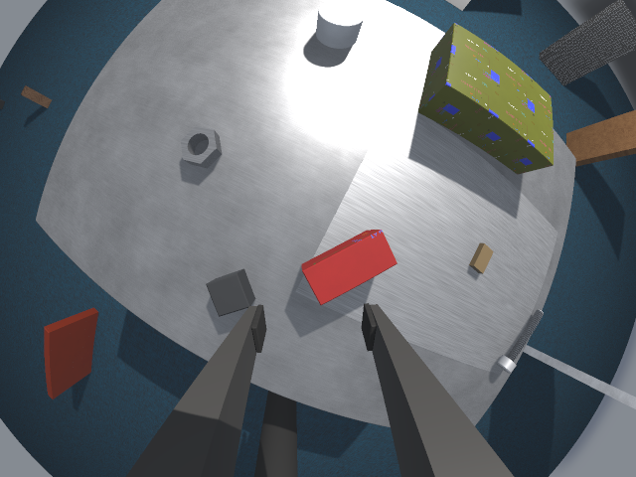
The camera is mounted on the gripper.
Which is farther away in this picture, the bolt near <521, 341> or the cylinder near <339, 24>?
bolt

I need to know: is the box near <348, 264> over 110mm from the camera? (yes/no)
yes

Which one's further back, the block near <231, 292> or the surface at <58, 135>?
surface at <58, 135>

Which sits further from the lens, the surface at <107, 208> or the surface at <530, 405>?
surface at <530, 405>

